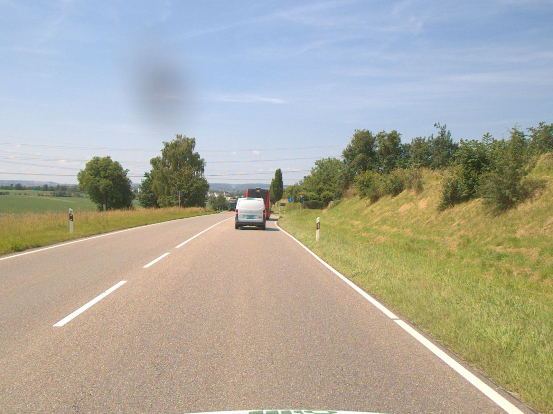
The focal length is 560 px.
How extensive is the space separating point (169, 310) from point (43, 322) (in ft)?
5.51

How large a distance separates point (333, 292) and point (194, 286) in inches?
98.5

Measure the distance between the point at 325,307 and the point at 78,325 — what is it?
3527mm

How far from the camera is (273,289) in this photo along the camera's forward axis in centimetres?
988

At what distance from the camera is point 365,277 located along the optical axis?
11.2 m

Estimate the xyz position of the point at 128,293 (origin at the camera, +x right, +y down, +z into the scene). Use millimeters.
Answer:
(-2471, 1371, 9243)

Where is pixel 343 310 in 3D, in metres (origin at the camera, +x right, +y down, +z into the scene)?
(0.96, 1.43, 8.12)

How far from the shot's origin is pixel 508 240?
52.9 ft

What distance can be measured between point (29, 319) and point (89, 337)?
1334 mm

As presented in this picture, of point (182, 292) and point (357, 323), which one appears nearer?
point (357, 323)

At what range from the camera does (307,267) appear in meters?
13.7

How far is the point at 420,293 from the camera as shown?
863 cm

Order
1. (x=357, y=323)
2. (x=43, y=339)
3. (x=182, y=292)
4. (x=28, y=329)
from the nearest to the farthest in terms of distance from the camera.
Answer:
(x=43, y=339)
(x=28, y=329)
(x=357, y=323)
(x=182, y=292)

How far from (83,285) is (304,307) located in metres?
4.18

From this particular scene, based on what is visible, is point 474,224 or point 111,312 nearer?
point 111,312

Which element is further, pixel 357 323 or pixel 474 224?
pixel 474 224

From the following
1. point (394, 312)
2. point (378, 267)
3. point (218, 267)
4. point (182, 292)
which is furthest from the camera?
point (218, 267)

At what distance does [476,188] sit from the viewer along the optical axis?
22798mm

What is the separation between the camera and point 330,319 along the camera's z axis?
745cm

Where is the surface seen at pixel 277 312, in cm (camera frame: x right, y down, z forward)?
(1, 142, 791)

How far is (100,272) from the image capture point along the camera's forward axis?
11.8 meters

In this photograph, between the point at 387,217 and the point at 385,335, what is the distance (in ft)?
80.7

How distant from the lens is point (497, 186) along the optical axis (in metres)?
19.5
